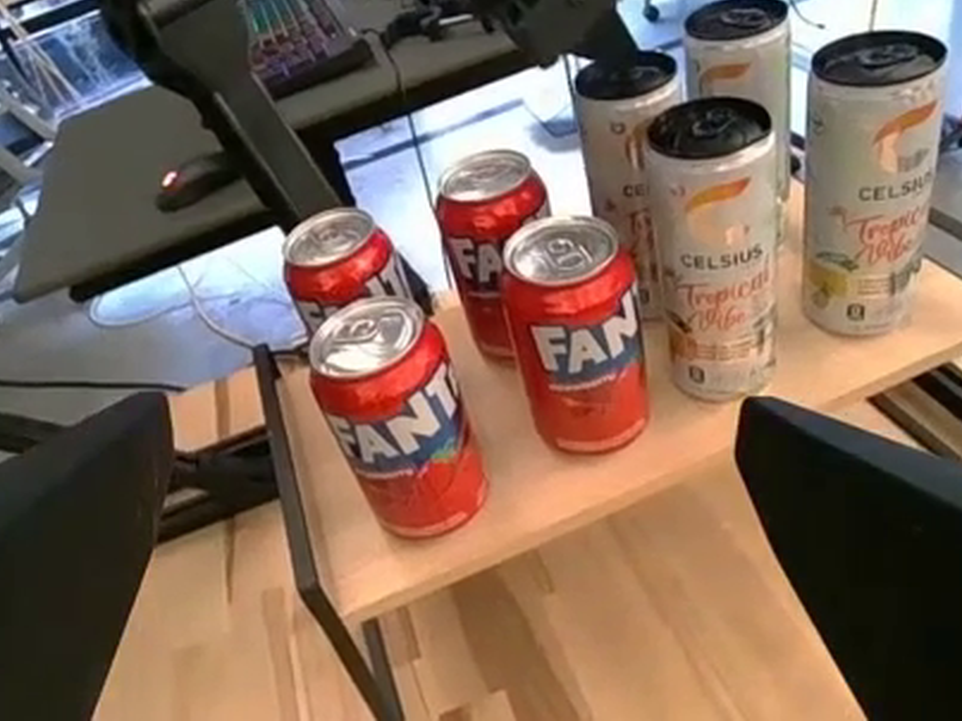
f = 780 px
### At which pixel can you see any tall cans, and how far away, in mm?
(x=710, y=247), 358 mm

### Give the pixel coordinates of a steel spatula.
No steel spatula visible

